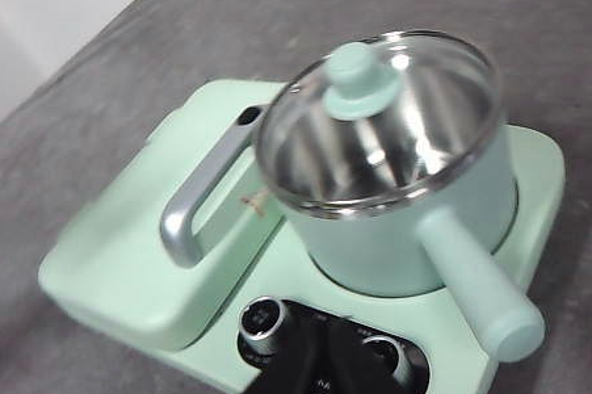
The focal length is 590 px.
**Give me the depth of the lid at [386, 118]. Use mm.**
374

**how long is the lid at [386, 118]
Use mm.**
150

